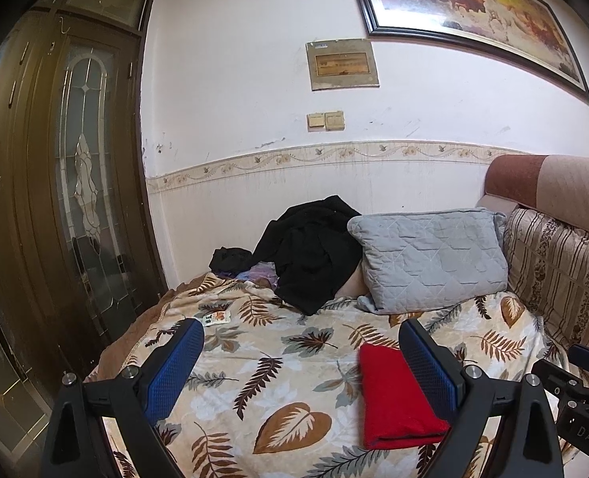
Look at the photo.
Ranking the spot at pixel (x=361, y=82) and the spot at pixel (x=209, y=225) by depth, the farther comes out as the spot at pixel (x=209, y=225).
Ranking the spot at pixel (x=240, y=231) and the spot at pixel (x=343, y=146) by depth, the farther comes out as the spot at pixel (x=240, y=231).
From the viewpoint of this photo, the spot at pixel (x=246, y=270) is 1.08 m away.
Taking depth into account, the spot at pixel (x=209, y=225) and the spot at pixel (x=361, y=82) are 1.10 m apart.
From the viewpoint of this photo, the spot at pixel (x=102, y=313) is 0.88 m away.
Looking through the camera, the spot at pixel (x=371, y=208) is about 1.12 m away.
